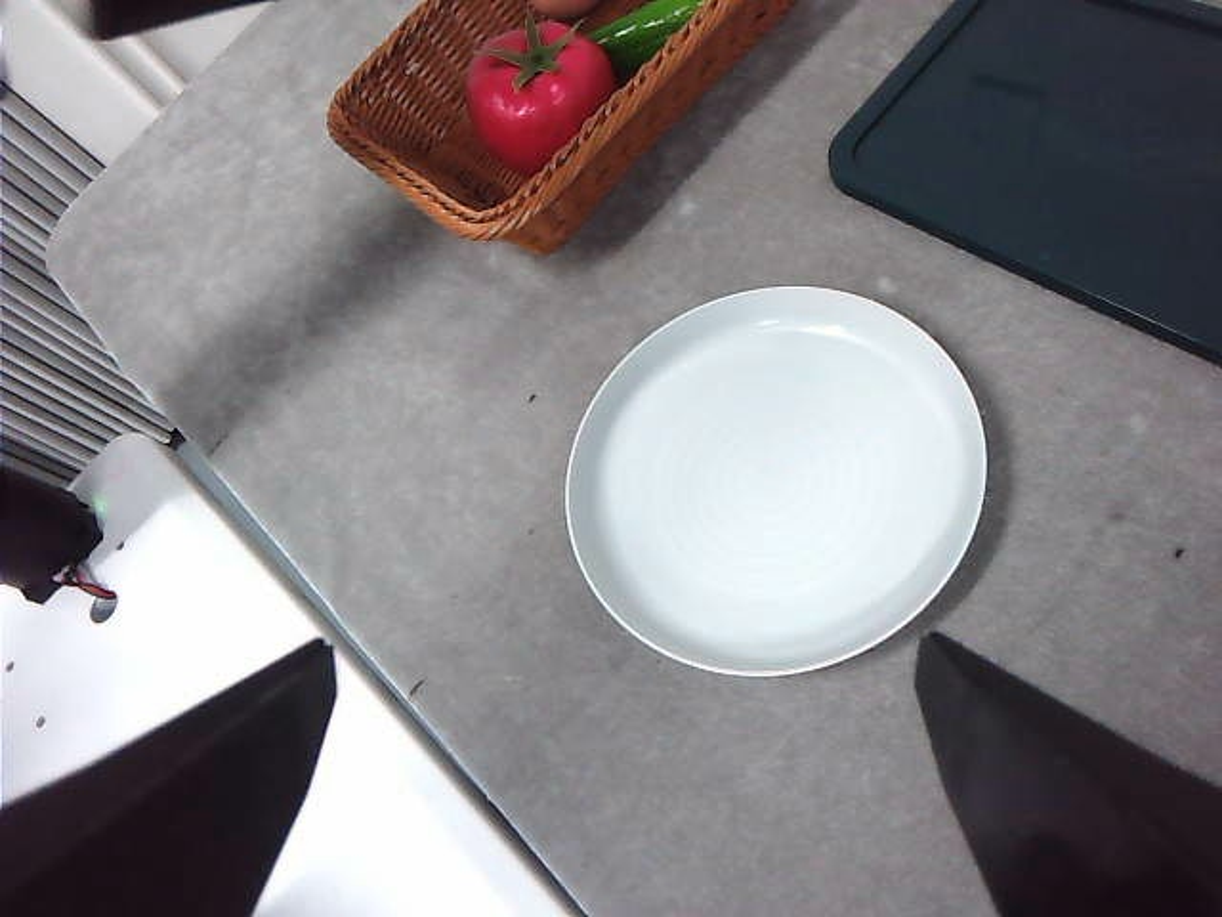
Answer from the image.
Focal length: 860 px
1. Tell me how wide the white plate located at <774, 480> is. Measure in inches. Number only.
7.3
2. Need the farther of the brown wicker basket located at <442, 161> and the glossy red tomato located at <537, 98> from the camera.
brown wicker basket
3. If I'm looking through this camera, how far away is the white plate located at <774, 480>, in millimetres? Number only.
391
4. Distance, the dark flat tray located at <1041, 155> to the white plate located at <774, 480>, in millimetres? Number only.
201
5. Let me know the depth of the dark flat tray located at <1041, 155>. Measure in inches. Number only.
16.1
